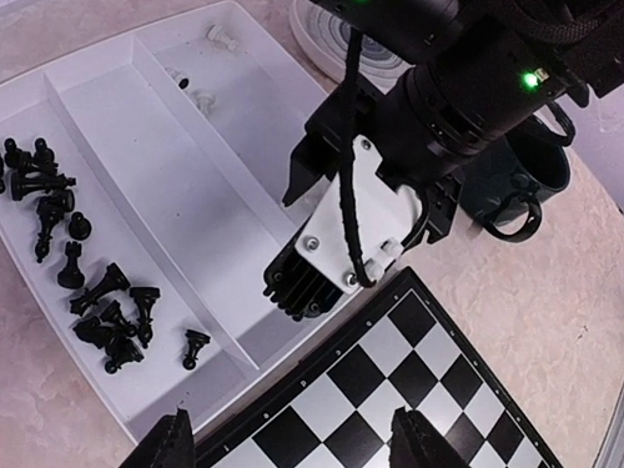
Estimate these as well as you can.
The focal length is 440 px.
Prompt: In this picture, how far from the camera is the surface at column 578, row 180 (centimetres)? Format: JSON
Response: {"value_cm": 51.8}

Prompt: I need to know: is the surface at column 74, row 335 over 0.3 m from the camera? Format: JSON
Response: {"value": false}

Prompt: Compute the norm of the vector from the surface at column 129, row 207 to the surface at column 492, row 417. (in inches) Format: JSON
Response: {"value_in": 12.0}

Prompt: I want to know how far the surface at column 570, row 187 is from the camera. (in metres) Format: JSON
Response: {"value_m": 0.502}

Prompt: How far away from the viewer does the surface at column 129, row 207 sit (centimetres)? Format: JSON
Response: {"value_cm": 26.9}

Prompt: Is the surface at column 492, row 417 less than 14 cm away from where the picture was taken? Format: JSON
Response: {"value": false}

